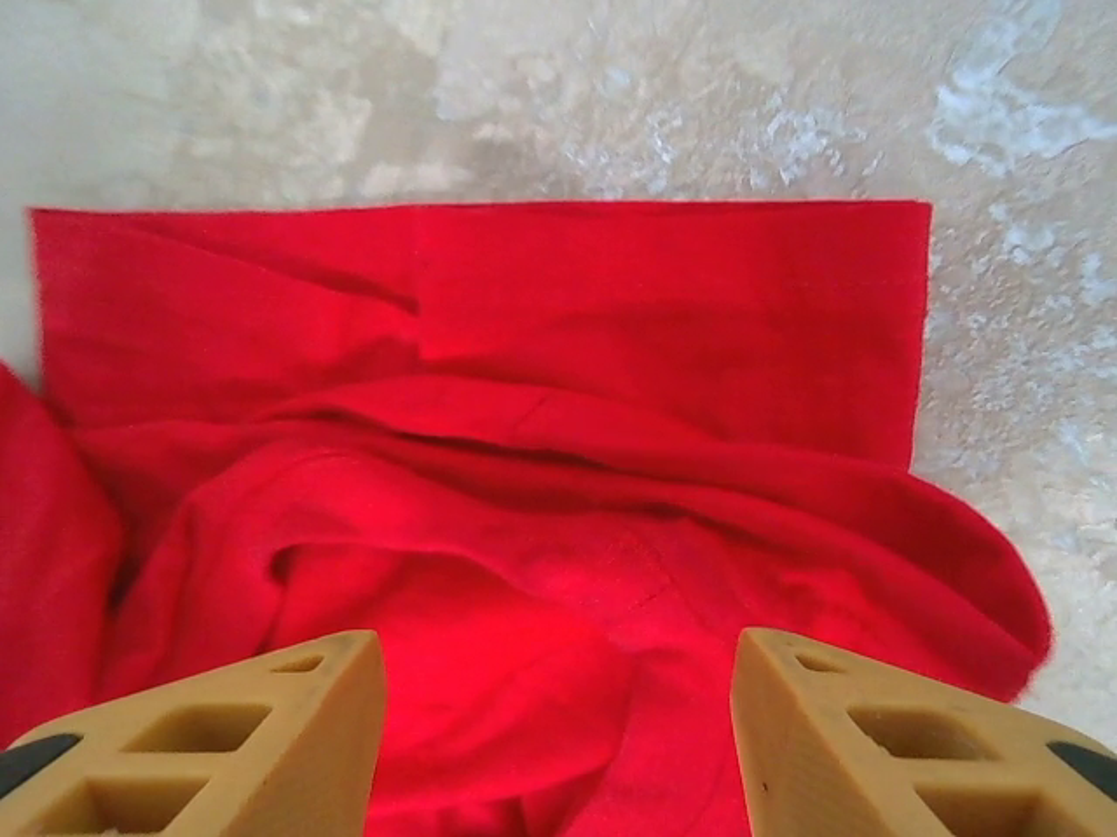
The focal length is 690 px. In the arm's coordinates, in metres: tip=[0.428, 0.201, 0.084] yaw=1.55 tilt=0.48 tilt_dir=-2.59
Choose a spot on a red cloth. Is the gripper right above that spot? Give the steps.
Red cloth: pixel (555, 445)
Going straight down, the gripper lands at: (603, 598)
Gap right in the picture ≈ -0.014 m
Gap up in the picture ≈ 0.025 m
Picture right, in the arm's axes = (cos(yaw), sin(yaw)) = (cos(1.55), sin(1.55)) = (0.021, 1.000)
Picture up, in the arm's axes = (-sin(yaw), cos(yaw)) = (-1.000, 0.021)
Move = gap right × picture right + gap up × picture up = -0.014 × (0.021, 1.000) + 0.025 × (-1.000, 0.021) = (-0.025, -0.013) m
New position = tip + move = (0.428, 0.201) + (-0.025, -0.013) = (0.403, 0.188) m
Distance to move = √((-0.025)² + (-0.013)²) = 0.028 m
Lined up (within 0.02 m)? 0.028 ≥ 0.02, so no
